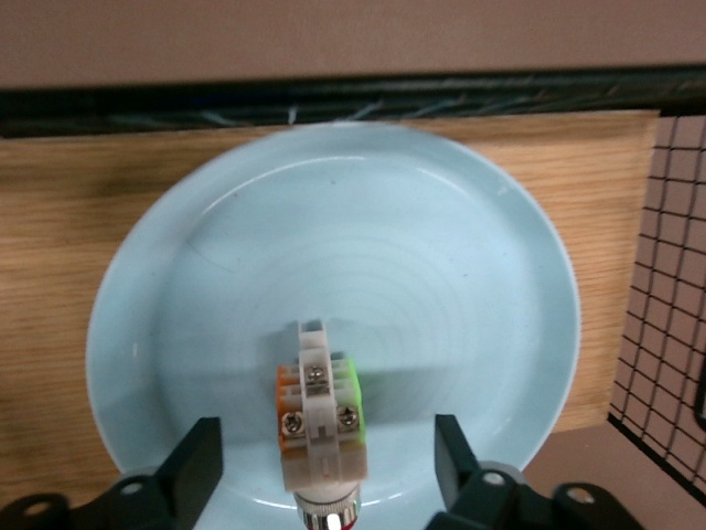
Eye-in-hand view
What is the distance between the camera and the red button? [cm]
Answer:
Maybe 14.2 centimeters.
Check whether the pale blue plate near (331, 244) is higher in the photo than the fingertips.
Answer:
Yes.
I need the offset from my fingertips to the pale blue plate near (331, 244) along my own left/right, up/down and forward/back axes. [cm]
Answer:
It's 0.1 centimeters to the right, 7.2 centimeters up and 0.7 centimeters forward.
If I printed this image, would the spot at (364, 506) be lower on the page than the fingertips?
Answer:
Yes.
